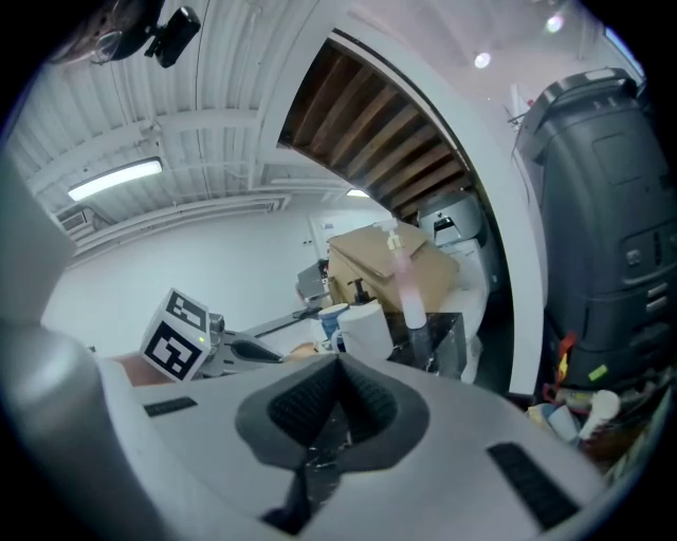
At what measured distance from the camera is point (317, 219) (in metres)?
3.168

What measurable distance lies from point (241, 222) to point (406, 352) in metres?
2.911

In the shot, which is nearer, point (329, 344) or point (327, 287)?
point (329, 344)

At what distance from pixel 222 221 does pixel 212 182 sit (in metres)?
0.644

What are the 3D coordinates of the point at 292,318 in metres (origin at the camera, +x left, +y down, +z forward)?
(0.281, 0.279, 0.913)

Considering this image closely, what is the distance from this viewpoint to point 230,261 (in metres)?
2.182

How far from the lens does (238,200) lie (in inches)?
78.85

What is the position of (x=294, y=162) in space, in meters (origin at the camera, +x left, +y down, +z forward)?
(0.607, -1.496, 1.867)

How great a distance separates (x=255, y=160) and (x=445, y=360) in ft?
7.585

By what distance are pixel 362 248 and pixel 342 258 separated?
0.082 meters

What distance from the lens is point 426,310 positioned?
472 millimetres

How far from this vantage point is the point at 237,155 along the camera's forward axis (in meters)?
1.563

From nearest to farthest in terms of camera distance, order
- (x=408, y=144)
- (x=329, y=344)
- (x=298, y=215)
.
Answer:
(x=329, y=344), (x=408, y=144), (x=298, y=215)

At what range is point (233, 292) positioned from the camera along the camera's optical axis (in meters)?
2.144

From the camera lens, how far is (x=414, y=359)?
22.3 centimetres

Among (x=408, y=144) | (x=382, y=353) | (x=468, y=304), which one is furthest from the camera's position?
(x=408, y=144)

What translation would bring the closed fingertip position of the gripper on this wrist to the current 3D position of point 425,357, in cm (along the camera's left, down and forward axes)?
(-14.4, 8.3, 11.1)

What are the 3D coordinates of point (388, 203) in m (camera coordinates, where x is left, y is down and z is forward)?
(-0.780, -1.088, 2.337)

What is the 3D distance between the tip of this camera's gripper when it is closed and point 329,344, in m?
0.266

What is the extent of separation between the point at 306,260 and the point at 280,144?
6.201 ft

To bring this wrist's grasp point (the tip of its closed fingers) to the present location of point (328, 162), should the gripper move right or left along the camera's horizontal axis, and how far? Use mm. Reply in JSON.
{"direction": "left", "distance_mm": 135}

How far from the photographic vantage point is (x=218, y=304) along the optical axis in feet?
6.555

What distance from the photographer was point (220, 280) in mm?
2068

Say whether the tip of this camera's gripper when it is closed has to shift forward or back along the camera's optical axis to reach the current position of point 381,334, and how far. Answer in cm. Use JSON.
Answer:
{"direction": "forward", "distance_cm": 14.2}

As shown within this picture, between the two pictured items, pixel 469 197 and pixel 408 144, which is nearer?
pixel 469 197

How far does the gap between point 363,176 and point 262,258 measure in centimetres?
199.7

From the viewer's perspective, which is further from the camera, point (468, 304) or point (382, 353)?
point (468, 304)
